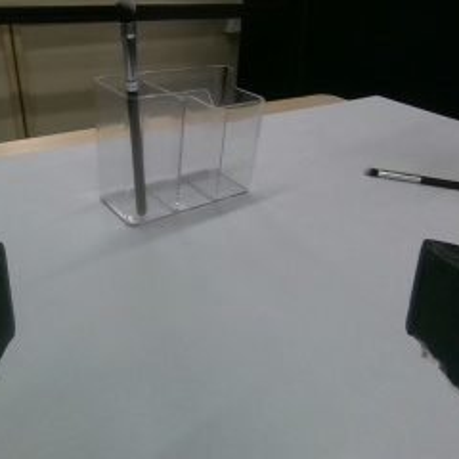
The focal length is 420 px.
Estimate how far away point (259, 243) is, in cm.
31.2
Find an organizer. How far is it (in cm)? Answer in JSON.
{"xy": [199, 115], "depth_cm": 30.3}
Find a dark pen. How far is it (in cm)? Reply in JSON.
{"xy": [375, 173], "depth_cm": 42.1}
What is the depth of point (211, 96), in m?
0.361
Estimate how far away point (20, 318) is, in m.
0.238
